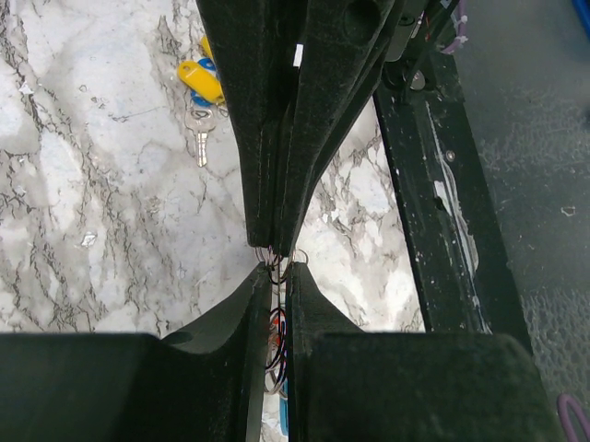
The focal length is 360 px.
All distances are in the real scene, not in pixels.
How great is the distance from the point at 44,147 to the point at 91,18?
0.12 meters

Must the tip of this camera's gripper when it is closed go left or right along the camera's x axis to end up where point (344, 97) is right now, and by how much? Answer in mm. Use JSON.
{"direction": "right", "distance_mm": 18}

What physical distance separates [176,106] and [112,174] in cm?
7.9

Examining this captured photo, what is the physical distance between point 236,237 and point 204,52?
0.17 meters

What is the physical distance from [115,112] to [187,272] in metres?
0.14

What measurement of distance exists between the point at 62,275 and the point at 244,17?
23.8 centimetres

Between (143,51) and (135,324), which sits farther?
(143,51)

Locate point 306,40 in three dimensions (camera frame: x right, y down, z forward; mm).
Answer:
(2, -42, 81)

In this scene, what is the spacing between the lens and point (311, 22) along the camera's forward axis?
3.05 inches

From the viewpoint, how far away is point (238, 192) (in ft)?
1.01

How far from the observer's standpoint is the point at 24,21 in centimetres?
27.7

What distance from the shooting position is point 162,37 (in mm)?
315

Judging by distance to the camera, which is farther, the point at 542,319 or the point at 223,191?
the point at 542,319

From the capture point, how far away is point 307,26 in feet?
0.26

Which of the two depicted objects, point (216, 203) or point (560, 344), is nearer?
point (216, 203)

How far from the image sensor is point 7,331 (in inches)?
9.06

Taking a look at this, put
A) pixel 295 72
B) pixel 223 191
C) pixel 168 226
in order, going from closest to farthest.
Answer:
pixel 295 72
pixel 168 226
pixel 223 191

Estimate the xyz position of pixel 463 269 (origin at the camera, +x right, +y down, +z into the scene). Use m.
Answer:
(0.172, 0.045, 0.376)

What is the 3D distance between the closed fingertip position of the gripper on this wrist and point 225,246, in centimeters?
15.2

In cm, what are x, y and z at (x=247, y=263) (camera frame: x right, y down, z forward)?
(-4.1, 3.1, 29.5)

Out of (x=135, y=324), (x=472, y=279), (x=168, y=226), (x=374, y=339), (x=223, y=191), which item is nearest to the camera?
(x=374, y=339)

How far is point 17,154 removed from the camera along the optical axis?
0.25 meters

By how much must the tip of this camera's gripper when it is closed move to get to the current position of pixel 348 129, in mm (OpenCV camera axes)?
(26, -54, -15)

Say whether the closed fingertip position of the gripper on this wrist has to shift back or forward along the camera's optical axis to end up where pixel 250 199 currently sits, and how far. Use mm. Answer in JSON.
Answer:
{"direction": "back", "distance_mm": 36}

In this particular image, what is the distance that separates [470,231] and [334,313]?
0.35 m

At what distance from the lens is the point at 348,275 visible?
1.069 feet

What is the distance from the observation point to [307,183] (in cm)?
10.7
